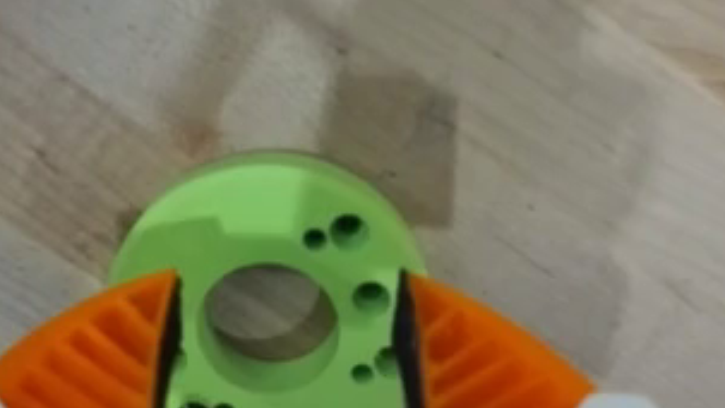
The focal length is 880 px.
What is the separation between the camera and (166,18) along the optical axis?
228 millimetres

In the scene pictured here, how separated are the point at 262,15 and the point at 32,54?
0.062 meters

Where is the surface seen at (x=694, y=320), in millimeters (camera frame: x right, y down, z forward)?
(95, 34, 262)

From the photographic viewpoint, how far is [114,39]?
0.228m

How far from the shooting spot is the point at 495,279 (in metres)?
0.254

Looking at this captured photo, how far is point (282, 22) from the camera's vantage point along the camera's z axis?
231mm

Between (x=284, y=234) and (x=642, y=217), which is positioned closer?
(x=284, y=234)

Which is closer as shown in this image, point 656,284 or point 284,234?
point 284,234

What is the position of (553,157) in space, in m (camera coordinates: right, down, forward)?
(0.051, -0.012, 0.246)

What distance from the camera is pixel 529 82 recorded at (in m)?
0.240

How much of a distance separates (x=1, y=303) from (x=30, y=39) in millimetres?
78

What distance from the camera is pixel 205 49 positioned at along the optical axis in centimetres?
23.1

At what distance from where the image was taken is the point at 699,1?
23.8cm

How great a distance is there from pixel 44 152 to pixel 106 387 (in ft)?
0.380

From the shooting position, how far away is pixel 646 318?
0.857 feet

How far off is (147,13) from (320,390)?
11.0 centimetres

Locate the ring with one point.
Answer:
[267, 337]

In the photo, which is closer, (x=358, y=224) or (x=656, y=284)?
(x=358, y=224)
